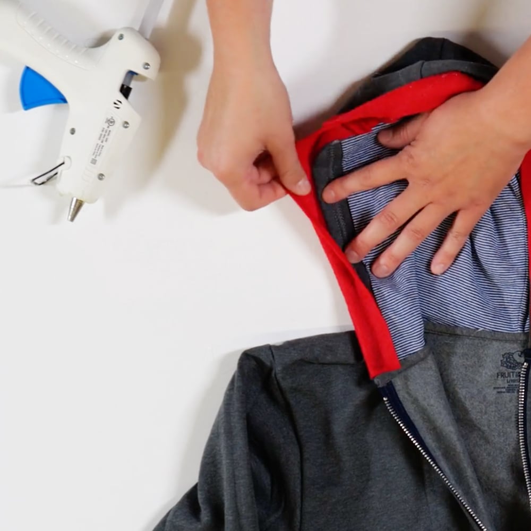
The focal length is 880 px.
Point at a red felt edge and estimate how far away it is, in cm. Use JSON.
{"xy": [309, 204], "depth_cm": 77.1}
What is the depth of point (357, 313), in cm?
78.8
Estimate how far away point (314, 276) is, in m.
0.846
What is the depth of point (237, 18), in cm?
68.5
